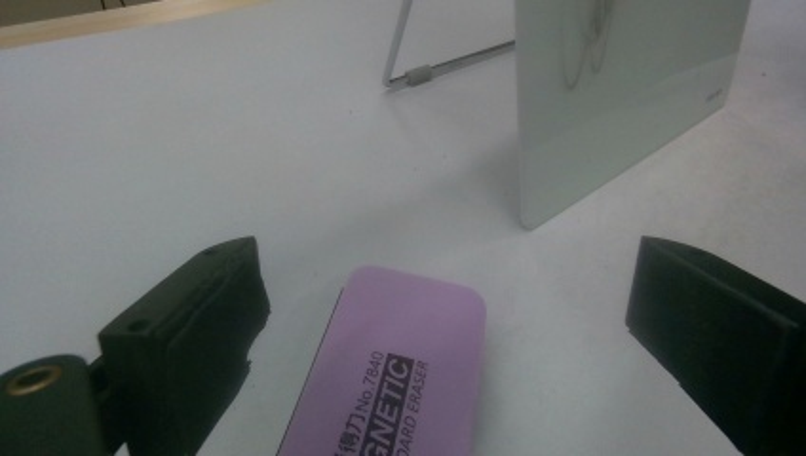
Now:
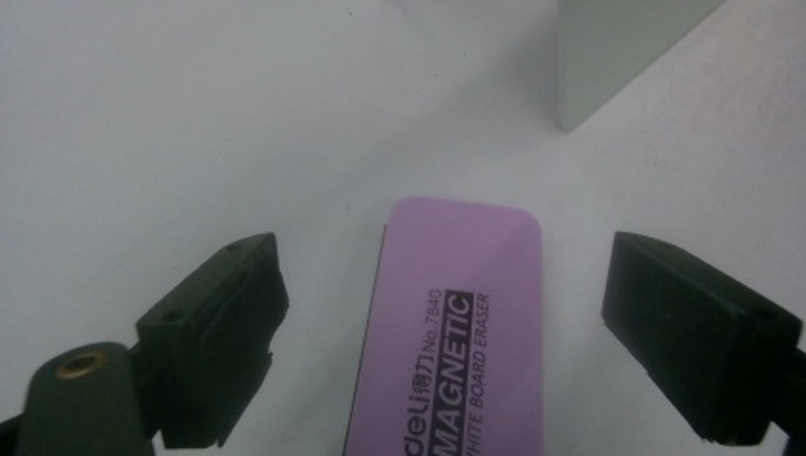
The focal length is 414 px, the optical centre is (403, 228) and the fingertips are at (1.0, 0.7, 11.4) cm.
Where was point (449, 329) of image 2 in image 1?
[385, 392]
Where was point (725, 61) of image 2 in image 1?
[673, 187]
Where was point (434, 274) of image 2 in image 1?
[380, 337]
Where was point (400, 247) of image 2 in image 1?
[351, 309]
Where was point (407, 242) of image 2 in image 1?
[359, 304]
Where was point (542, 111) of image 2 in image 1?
[507, 211]
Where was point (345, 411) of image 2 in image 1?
out of view
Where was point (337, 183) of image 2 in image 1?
[309, 250]
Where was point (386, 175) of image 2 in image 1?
[356, 249]
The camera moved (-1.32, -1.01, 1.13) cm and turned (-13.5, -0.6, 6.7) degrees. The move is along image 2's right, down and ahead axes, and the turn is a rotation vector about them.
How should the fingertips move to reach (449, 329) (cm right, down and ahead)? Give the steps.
Match in image 1: (385, 392)
Lens distortion: small
Corrected for the turn = (385, 392) rotated by (13.5, 0.6, -6.7) degrees = (403, 288)
Shift in x = 403 − 449 = -46 px
Pixels from centre = 403 − 403 = 0 px
Depth = (focal length × move right − pixels from centre × move ahead) / shift = (414 × (-1.32) − 0 × 1.13) / (-46) = (-546.48 − 0) / (-46) = -546.48 / (-46) = 11.9 cm
Right of the camera = (x − centre x) × depth / focal length = (449 − 403) × 11.9 / 414 = 1.3 cm
Down from the camera = (y − centre y) × depth / focal length = (329 − 228) × 11.9 / 414 = 2.9 cm
Offset = (right, down, depth) − fingertips = (1.3, 2.9, 11.9) − (1.0, 0.7, 11.4) = (0.3, 2.2, 0.5) cm
Would the fingertips close on that exact spot? no
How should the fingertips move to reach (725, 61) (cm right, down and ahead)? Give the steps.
Match in image 1: (673, 187)
Lens distortion: small
Corrected for the turn = (673, 187) rotated by (13.5, 0.6, -6.7) degrees = (684, 49)
Shift in x = 684 − 725 = -41 px
Pixels from centre = 684 − 403 = 281 px
Depth = (focal length × move right − pixels from centre × move ahead) / shift = (414 × (-1.32) − 281 × 1.13) / (-41) = (-546.48 − 317.53) / (-41) = -864.01 / (-41) = 21.1 cm
Right of the camera ≈ 16.6 cm
Down from the camera ≈ -8.6 cm
Offset = (right, down, depth) − fingertips = (16.6, -8.6, 21.1) − (1.0, 0.7, 11.4) = (15.6, -9.3, 9.7) cm
Would the fingertips close on that exact spot? no
